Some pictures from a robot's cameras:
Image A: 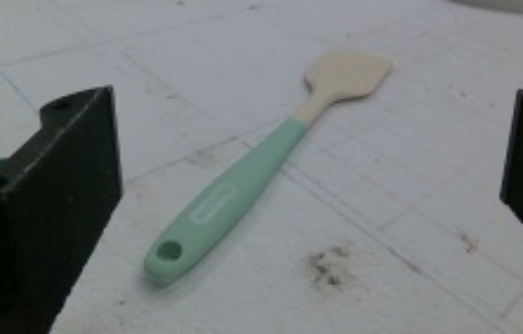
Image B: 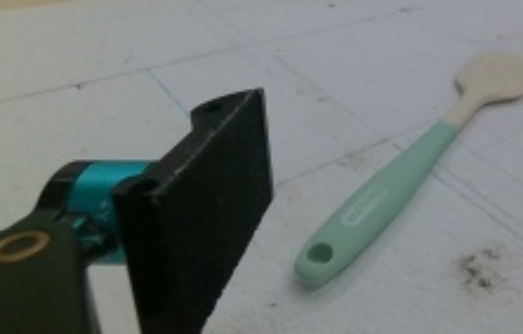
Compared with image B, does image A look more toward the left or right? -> right
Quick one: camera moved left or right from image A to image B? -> left
